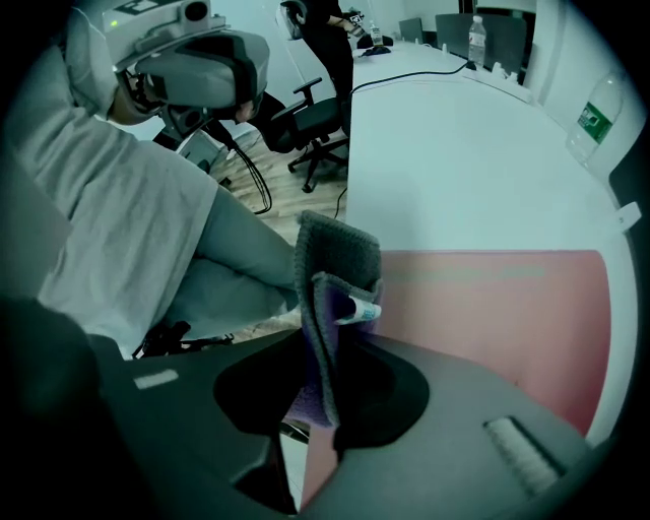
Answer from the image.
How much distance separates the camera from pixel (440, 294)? I'd say 10.3 centimetres.
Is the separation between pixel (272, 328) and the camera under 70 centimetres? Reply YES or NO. NO
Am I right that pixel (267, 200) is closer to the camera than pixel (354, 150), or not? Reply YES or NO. NO
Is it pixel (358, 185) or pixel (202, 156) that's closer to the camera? That would be pixel (358, 185).
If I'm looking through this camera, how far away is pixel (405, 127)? I'd say 17.4 centimetres.
